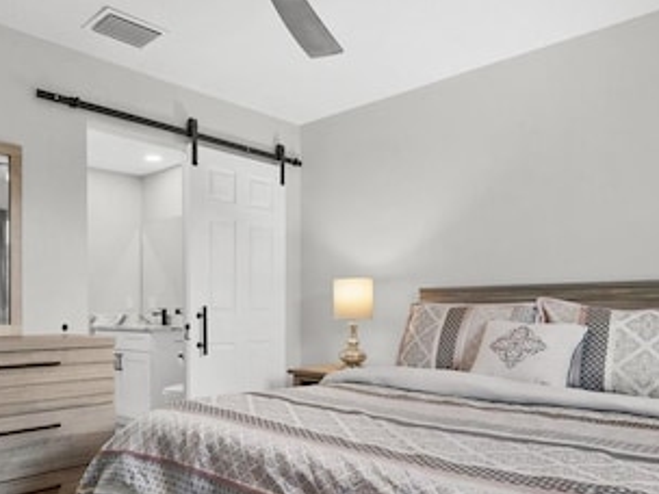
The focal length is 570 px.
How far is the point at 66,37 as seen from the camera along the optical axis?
295cm

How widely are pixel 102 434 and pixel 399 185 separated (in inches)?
97.9

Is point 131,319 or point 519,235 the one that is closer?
point 519,235

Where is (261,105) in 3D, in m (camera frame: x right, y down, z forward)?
(-0.51, -0.96, 4.11)

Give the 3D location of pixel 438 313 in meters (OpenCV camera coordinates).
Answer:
(0.53, 0.36, 3.12)

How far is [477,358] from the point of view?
269cm

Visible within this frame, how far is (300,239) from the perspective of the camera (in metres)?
4.48

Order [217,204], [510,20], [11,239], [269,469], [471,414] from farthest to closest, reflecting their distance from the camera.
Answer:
1. [217,204]
2. [510,20]
3. [11,239]
4. [471,414]
5. [269,469]

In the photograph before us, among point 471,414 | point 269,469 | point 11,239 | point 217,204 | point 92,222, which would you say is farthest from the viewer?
point 92,222

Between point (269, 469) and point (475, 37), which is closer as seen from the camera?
point (269, 469)

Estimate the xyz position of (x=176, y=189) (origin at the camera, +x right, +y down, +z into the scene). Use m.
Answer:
(-1.52, -0.55, 5.53)

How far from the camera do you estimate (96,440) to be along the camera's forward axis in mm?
2401

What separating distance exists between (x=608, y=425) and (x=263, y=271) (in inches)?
105

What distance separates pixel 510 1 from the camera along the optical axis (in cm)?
301

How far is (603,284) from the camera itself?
321 cm

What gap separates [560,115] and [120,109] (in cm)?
241

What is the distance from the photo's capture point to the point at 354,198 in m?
4.22

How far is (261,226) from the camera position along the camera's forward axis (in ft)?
13.7

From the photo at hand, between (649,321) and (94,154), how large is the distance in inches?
170

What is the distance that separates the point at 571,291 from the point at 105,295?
4.15 meters

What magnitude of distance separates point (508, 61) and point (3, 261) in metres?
2.97

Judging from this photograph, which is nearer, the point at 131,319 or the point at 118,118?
the point at 118,118

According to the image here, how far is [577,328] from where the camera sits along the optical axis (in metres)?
2.62
